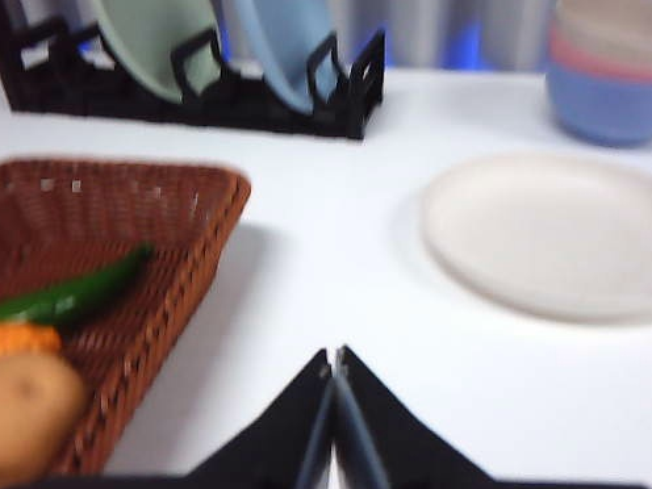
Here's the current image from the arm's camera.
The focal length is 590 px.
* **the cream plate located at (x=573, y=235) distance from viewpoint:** 16.8 inches
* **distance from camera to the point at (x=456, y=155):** 21.8 inches
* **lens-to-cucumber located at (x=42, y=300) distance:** 12.7 inches
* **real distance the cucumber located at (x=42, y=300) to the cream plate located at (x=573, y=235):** 13.8 inches
